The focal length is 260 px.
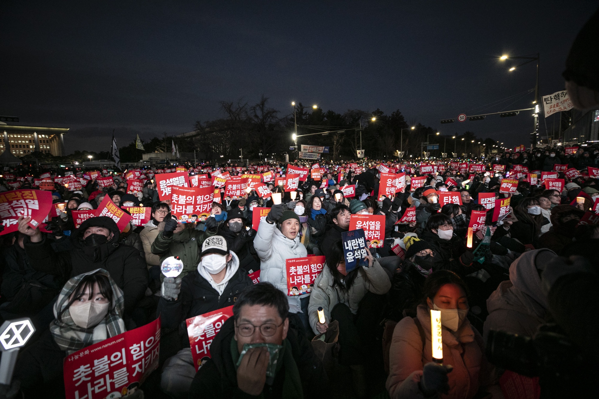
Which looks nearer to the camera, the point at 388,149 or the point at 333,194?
the point at 333,194

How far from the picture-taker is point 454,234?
459cm

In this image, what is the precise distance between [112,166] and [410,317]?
3383cm

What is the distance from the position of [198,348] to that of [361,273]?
1.79 m

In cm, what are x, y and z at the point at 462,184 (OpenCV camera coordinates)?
(691, -64, 1100)

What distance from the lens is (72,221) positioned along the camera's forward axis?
6.30m

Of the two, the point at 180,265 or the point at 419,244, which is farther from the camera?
the point at 419,244

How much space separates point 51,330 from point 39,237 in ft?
5.97

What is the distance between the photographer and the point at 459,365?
1835mm

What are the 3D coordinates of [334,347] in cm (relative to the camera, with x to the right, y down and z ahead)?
(35, 150, 263)

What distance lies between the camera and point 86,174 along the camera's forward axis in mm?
15164

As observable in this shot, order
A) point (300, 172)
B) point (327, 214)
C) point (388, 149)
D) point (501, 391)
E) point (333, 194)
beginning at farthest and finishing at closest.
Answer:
point (388, 149)
point (300, 172)
point (333, 194)
point (327, 214)
point (501, 391)

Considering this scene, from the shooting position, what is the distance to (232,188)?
796cm

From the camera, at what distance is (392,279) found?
3.53 metres

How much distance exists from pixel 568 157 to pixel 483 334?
53.8ft

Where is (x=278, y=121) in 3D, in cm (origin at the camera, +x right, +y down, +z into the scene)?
(-421, -1598, 5322)

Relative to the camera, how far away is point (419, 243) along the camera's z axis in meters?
3.49

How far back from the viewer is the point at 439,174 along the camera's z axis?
15.3 metres

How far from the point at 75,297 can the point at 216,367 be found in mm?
1335

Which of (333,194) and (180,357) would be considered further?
(333,194)

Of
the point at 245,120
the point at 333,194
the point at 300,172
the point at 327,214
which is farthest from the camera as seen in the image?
the point at 245,120

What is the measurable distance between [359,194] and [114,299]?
8280 millimetres

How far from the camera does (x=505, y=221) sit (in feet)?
18.0
